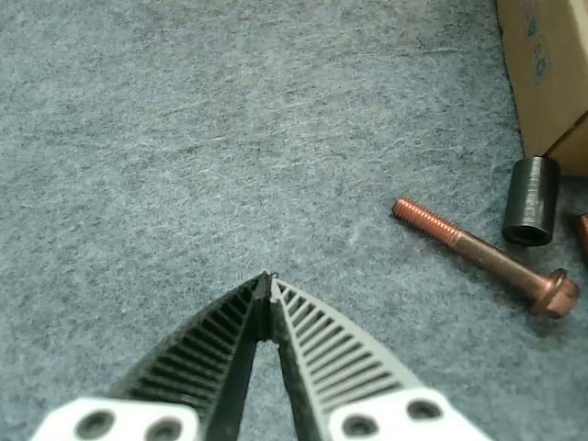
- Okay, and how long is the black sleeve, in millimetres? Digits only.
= 38
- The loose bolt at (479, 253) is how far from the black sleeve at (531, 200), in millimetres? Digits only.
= 31
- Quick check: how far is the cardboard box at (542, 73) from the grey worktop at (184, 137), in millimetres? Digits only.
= 164
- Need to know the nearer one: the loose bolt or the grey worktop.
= loose bolt
